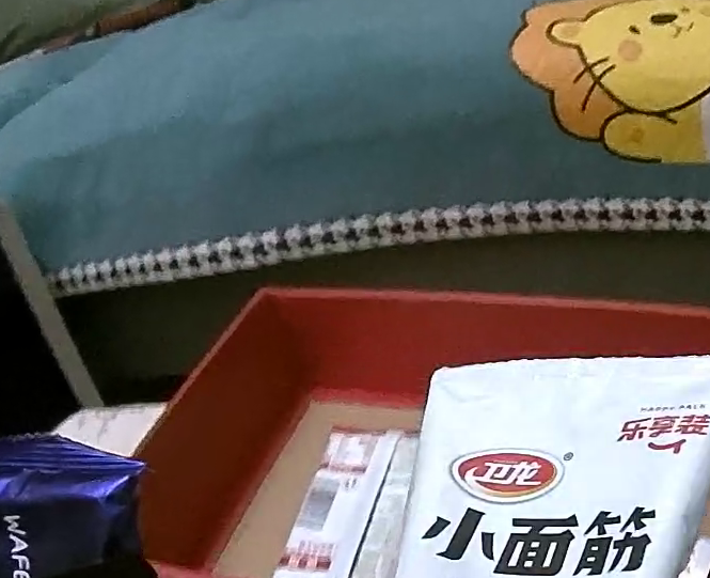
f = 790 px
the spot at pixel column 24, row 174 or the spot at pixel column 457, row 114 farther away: The spot at pixel column 24, row 174
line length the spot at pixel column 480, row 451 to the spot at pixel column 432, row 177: 451 mm
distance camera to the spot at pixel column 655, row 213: 552 mm
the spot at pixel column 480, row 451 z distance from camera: 138 mm
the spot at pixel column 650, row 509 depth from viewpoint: 112 mm
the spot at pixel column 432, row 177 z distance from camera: 575 mm
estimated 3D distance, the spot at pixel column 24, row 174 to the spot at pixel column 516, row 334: 466 mm
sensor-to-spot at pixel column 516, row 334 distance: 374 mm
